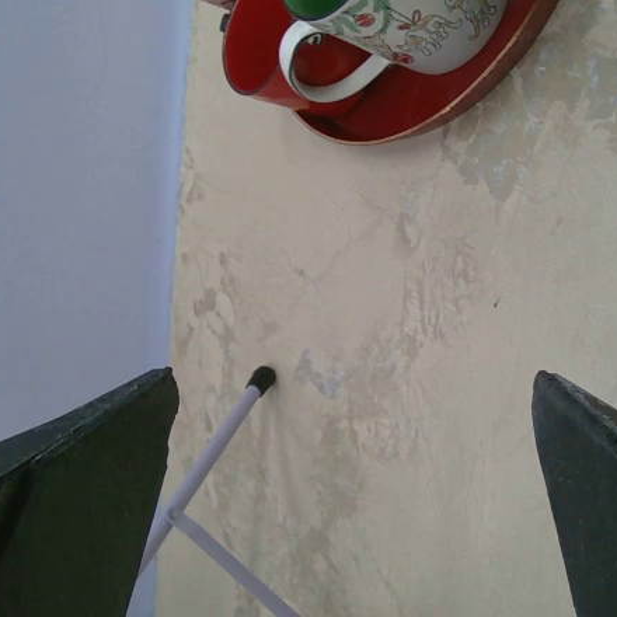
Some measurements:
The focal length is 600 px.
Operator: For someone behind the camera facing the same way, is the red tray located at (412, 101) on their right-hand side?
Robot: yes
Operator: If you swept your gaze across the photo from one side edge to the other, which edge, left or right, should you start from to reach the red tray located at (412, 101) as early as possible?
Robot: right
